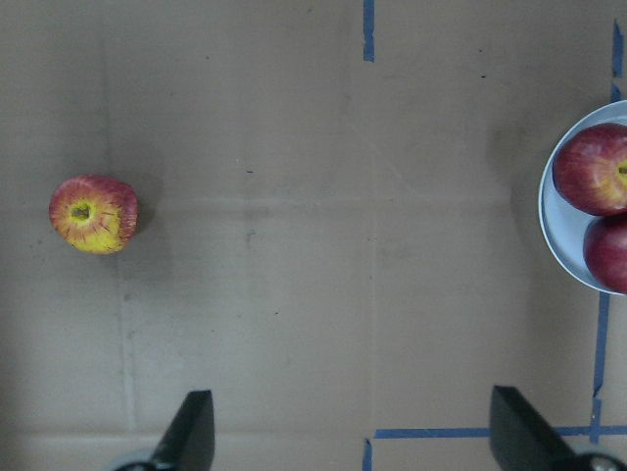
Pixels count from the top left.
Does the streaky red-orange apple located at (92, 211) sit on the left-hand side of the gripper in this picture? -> Yes.
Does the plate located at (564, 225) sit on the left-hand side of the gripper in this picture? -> No.
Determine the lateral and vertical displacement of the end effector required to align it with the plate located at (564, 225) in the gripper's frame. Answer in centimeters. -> You'd move 22.4 cm right and 4.0 cm up.
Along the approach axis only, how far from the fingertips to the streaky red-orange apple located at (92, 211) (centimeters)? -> 22.2 cm or so.
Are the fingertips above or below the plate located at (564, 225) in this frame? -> In the frame, the fingertips are below the plate located at (564, 225).
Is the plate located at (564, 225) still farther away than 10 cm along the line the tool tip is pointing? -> Yes.
